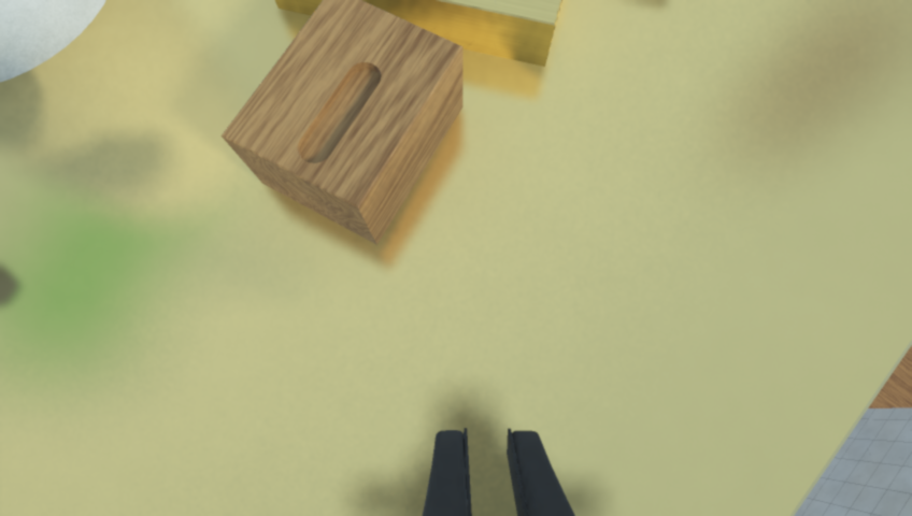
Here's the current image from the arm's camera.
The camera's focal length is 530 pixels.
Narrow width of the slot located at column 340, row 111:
1.1 cm
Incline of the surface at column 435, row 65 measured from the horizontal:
0°
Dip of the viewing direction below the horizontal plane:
74°
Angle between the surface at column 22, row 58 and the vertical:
1°
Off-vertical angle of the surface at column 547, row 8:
90°
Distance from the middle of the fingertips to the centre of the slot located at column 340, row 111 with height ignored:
10.6 cm
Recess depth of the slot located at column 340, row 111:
0.4 cm
